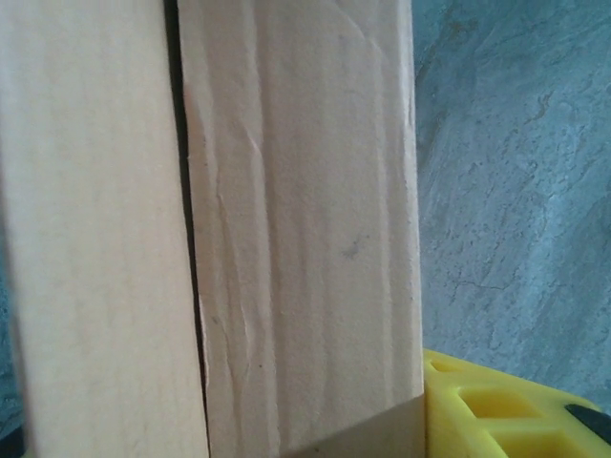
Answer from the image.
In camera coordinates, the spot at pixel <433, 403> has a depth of 7 centimeters.
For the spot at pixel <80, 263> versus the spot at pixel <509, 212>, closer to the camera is the spot at pixel <80, 263>.
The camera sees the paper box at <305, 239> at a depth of 6 centimeters.
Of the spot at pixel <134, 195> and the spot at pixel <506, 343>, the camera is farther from the spot at pixel <506, 343>.
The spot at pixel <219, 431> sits 6 centimeters from the camera.
